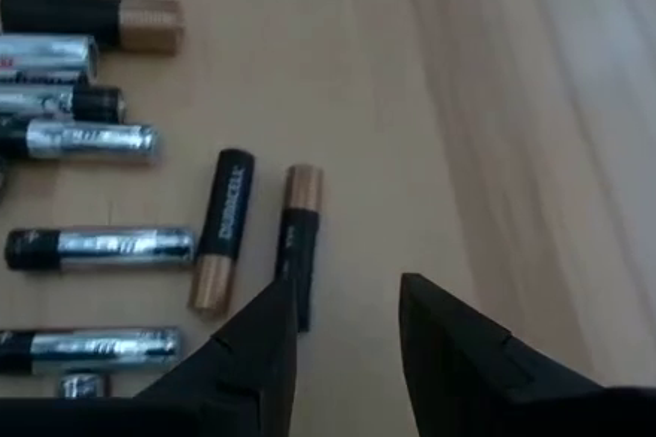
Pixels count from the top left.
Measured along the approach axis, the fingertips are short of the small battery near (24, 137) by 0.025 meters.
The gripper-frame move from the fingertips to the Duracell battery near (136, 24) is 0.054 meters to the left, 0.058 meters up and 0.050 meters forward.
For alignment with the small battery near (24, 137), the direction of travel is left.
